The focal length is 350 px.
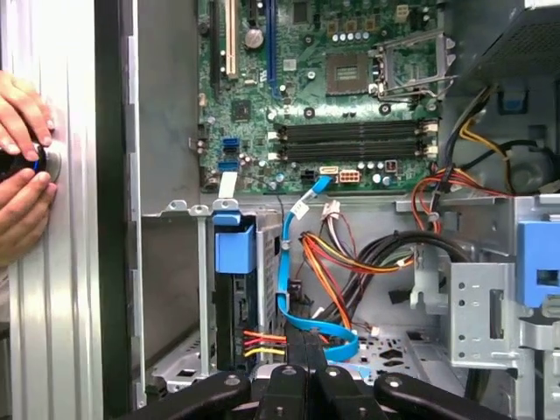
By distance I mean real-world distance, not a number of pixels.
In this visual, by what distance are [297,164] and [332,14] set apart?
0.518ft

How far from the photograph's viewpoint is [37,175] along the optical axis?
40.6 cm

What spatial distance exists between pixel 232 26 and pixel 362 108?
161mm

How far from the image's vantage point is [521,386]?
0.645ft

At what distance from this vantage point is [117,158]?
0.22 m

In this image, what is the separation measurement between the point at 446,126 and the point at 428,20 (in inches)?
4.10

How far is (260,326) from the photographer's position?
23.5 centimetres

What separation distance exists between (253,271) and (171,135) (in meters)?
0.17

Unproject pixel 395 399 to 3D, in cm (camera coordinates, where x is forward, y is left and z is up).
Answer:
(9.9, -3.3, -5.3)

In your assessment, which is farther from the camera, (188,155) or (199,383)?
(188,155)

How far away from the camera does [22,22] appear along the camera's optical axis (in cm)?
43.9

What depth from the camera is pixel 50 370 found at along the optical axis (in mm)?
439

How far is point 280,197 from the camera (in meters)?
0.37

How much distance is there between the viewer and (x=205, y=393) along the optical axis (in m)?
0.10

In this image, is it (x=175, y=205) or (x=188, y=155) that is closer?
(x=175, y=205)

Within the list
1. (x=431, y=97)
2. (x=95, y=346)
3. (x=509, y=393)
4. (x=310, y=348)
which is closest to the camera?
(x=310, y=348)

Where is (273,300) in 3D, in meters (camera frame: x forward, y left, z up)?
(0.276, 0.005, -0.068)

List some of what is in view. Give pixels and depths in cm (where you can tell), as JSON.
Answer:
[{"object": "disk", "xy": [234, 294], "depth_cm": 23.3}, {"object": "blue data cable", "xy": [285, 279]}]
